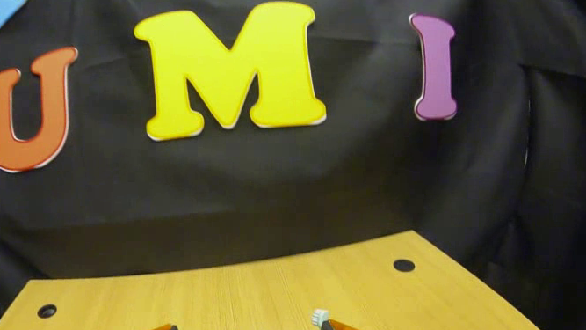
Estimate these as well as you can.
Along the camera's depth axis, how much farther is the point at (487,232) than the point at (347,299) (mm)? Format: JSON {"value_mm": 230}
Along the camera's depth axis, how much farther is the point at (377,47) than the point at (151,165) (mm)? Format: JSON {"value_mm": 75}
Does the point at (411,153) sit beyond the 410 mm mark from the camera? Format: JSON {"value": true}
